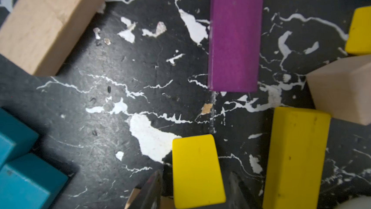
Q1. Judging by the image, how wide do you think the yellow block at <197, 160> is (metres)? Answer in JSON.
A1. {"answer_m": 0.027}

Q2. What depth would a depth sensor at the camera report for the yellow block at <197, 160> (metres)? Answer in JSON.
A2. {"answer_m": 0.087}

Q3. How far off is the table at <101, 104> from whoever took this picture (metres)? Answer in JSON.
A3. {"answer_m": 0.095}

